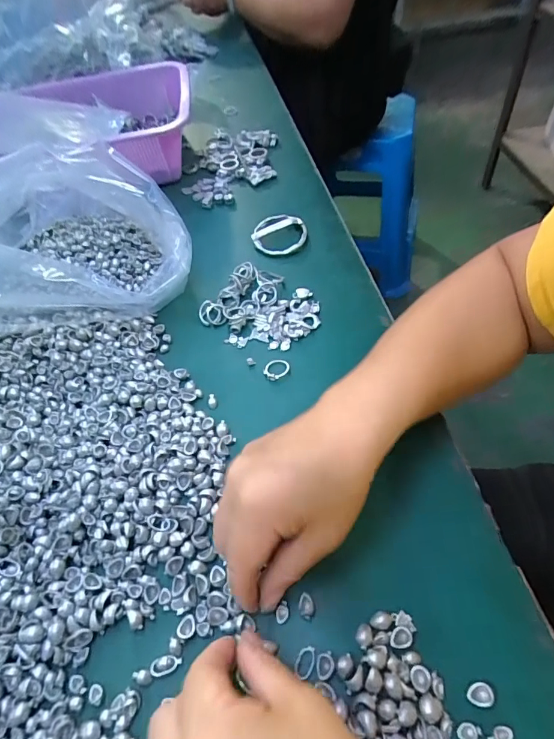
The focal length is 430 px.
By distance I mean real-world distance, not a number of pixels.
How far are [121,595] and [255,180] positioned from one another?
463mm

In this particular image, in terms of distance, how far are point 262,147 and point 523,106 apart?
2.002 m

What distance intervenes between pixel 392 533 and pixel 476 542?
2.01 inches

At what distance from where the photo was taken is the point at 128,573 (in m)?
0.274

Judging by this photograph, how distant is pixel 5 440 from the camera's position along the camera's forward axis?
1.091 feet

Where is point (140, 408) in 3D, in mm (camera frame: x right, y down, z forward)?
(-111, 32, 346)

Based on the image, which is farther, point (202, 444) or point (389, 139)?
point (389, 139)

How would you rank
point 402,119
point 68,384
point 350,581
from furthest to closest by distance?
1. point 402,119
2. point 68,384
3. point 350,581

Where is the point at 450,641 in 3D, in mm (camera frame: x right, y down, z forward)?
(96, 152, 236)

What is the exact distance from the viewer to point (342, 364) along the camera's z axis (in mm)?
360

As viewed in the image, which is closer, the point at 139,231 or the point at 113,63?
the point at 139,231

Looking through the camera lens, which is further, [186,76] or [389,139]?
[389,139]

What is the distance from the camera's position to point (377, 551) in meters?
0.271

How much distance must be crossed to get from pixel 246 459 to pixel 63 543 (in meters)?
0.149

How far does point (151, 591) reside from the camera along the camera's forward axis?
10.48 inches

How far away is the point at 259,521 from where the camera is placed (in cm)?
21.0

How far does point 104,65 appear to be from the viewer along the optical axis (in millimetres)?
626

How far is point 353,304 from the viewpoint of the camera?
0.397m

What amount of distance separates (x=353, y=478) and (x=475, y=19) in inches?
66.53

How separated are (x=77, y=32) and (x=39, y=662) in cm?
75.3

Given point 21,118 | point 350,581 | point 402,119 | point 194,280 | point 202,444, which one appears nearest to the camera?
point 350,581

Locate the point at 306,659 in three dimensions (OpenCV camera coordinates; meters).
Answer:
(0.017, 0.162, 0.237)

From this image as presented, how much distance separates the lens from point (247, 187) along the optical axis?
1.742 feet
